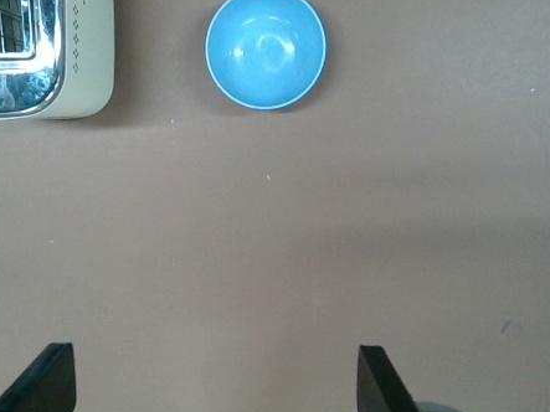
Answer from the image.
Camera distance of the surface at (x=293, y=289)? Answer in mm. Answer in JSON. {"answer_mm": 639}
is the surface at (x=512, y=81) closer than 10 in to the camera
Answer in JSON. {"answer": false}
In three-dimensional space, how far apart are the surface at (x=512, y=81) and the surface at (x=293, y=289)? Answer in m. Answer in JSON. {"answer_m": 0.376}
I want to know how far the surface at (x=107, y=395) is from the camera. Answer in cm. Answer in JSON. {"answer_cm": 65.7}
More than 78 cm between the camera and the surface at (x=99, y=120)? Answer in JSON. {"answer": false}
